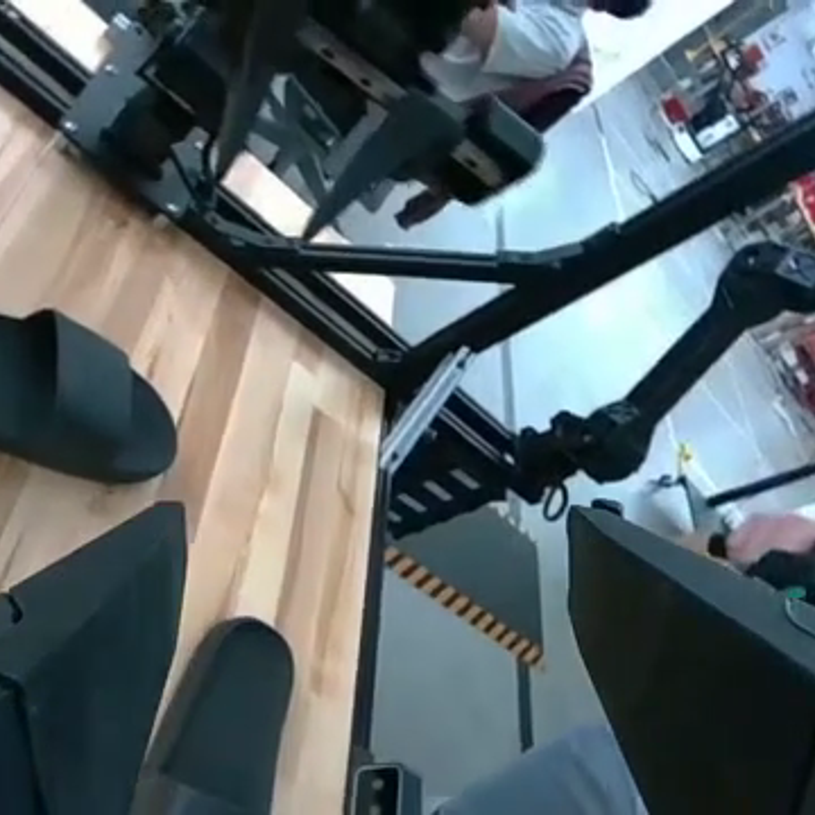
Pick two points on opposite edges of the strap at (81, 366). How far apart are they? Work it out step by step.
Physical size ≈ 8.1 cm
Endpoints: (74, 323), (96, 443)
Apparent size = sqrt((96 - 74)^2 + (443 - 323)^2) = 122 px
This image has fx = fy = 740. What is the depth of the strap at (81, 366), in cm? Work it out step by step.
Depth = focal length * physical size / apparent size = 740 * 8.1 / 122 = 49.1 cm
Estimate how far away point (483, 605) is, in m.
2.249
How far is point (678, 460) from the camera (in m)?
4.170
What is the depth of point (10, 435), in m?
0.458
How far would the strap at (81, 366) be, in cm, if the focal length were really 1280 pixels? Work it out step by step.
Depth = focal length * physical size / apparent size = 1280 * 8.1 / 122 = 85.0 cm
